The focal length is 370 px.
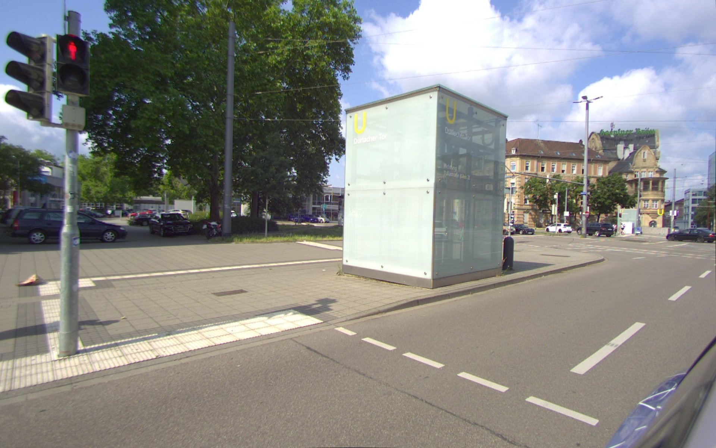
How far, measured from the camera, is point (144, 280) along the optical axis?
843 cm

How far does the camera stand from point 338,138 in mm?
9473

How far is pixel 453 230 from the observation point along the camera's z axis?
8267 millimetres

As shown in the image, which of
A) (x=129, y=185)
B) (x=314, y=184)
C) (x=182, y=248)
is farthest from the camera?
(x=314, y=184)

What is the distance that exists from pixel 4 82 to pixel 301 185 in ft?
125

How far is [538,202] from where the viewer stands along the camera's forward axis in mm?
75385

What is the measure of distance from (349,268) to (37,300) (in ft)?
20.0

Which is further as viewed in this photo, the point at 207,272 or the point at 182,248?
the point at 182,248

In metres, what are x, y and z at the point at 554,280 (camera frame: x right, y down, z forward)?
(5.42, 1.57, 9.97)

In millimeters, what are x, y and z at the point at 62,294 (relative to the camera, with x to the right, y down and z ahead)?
(-5542, 1363, 7068)

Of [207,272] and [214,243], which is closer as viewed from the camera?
[207,272]

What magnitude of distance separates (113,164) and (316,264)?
18.1m

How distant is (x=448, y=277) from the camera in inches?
322

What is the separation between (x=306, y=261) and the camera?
39.9ft

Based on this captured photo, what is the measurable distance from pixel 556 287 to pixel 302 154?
1192 inches

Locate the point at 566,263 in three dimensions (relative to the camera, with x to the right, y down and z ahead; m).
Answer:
(7.72, 1.51, 13.39)

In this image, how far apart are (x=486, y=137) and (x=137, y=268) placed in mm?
9555

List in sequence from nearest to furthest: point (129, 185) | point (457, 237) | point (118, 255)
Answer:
1. point (457, 237)
2. point (118, 255)
3. point (129, 185)

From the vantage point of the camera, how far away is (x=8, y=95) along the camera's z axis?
3.55m

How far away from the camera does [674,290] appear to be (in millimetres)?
8958

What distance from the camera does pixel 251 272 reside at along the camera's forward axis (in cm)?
986

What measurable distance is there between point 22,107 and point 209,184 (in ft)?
81.5

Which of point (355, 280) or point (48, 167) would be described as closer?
point (355, 280)
